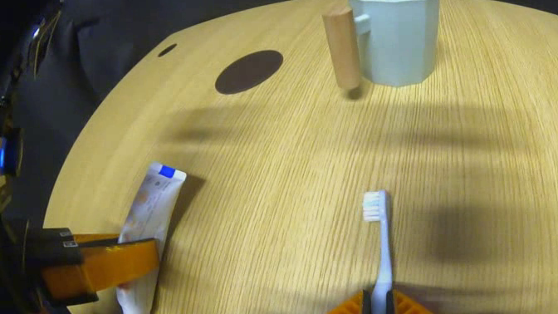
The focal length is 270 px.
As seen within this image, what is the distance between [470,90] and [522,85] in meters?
0.07

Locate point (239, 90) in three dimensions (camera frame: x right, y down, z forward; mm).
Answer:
(-52, -89, 313)

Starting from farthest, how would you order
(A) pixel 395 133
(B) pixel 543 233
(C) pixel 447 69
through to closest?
(C) pixel 447 69
(A) pixel 395 133
(B) pixel 543 233

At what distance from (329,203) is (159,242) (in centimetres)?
15.2

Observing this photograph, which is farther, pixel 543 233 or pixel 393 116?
pixel 393 116

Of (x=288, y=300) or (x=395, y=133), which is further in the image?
(x=395, y=133)

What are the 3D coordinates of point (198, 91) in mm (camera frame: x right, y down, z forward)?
(-120, -102, 356)

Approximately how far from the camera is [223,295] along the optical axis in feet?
0.57

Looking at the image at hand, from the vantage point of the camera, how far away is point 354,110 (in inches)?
8.91

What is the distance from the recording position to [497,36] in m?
0.23

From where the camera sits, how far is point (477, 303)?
0.332 feet

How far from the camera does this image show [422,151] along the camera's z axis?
0.18 metres

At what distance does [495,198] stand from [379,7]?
0.618 feet

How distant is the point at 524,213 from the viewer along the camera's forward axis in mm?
117

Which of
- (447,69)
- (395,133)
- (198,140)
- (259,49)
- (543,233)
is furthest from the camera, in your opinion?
(259,49)

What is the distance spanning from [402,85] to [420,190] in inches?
4.92

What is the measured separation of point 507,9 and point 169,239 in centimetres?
61.9

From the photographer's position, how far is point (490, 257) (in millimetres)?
114

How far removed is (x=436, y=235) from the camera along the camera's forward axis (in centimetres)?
13.9

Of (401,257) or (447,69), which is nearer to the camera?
(401,257)

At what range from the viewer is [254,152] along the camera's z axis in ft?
0.79

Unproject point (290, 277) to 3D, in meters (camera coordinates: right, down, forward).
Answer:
(0.002, 0.090, 0.163)

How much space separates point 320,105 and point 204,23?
57.0cm
